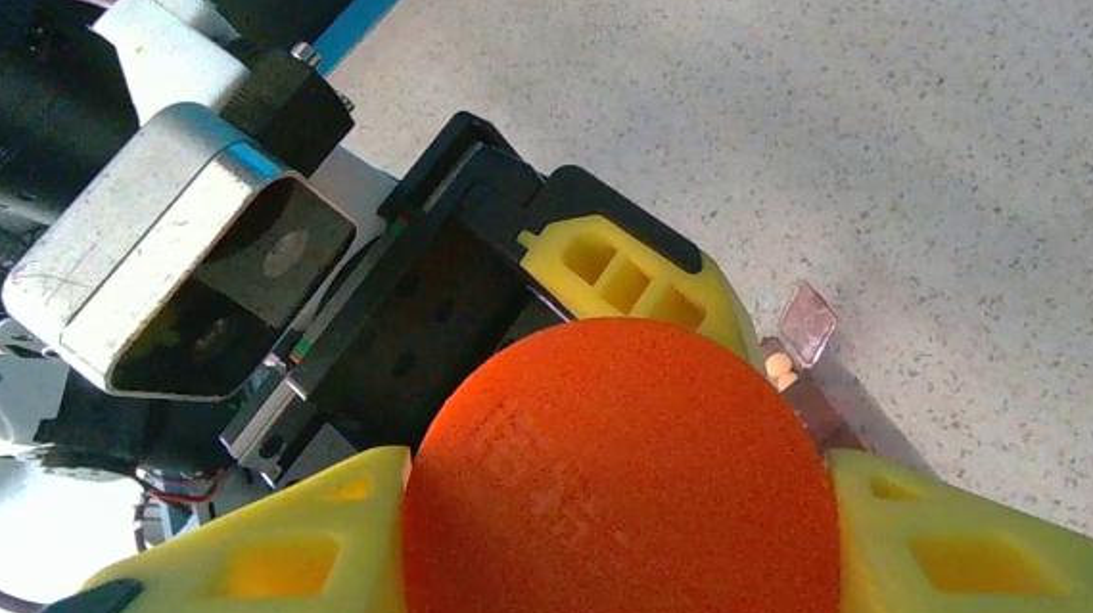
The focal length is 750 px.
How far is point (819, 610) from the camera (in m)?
0.078
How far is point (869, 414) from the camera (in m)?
0.356
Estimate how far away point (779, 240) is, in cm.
41.2
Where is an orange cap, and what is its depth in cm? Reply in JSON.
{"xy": [620, 506], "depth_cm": 8.2}
